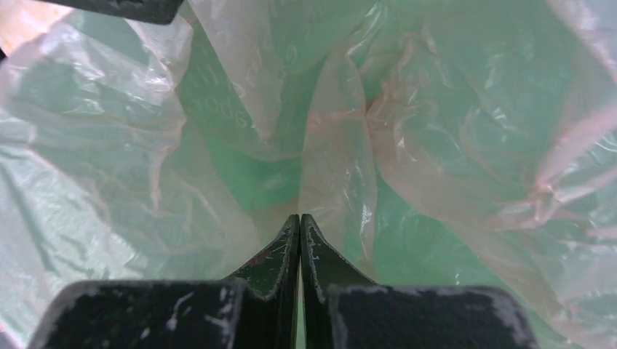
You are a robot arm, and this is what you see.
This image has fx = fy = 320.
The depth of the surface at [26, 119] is 0.075 m.
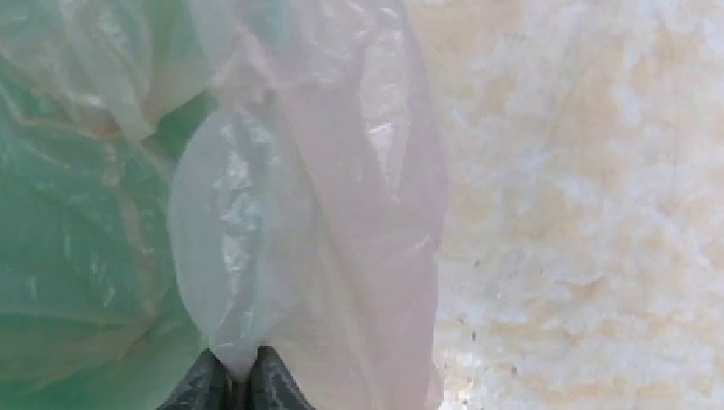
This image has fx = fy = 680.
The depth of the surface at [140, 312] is 0.321 m.
